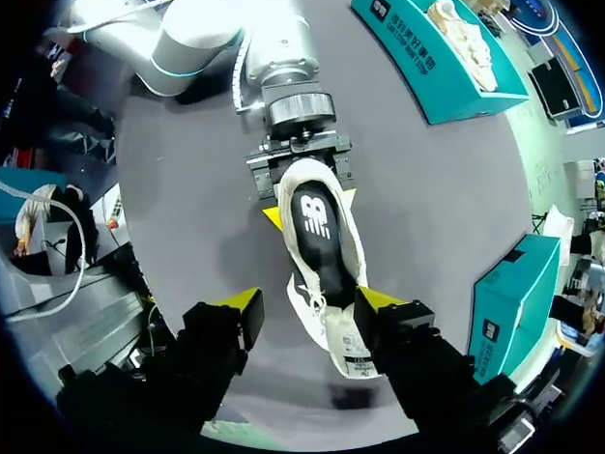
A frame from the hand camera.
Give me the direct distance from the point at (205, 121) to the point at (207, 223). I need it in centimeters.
Around 17.3 cm, point to point.
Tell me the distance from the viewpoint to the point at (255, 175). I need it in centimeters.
Roughly 24.0 cm.
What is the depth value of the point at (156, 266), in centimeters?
It's roughly 30.2 cm from the lens.
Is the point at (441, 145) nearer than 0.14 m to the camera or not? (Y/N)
N.
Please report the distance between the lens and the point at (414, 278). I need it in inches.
Around 12.4 in.
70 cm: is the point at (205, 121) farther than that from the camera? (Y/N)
N.
